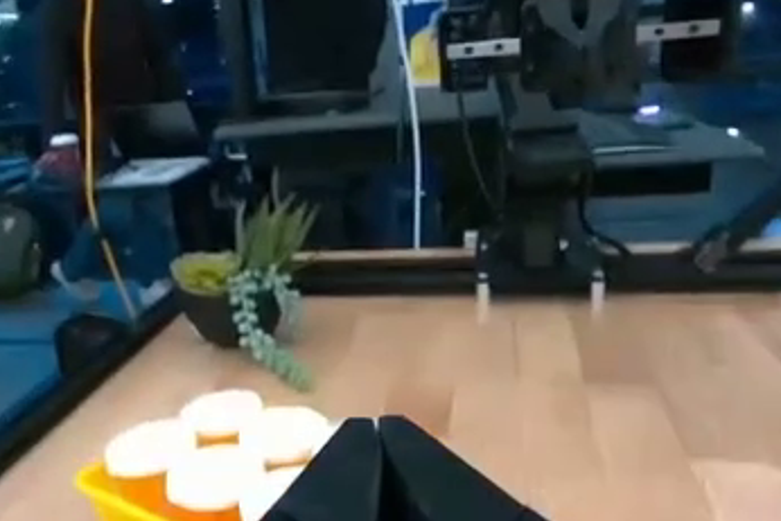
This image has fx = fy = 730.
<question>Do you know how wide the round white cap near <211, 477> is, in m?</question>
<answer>I'd put it at 0.043 m.</answer>
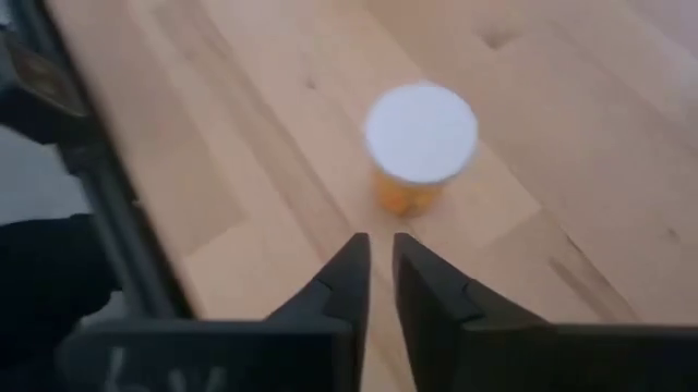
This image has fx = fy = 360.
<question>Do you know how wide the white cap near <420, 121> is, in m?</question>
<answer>I'd put it at 0.043 m.</answer>
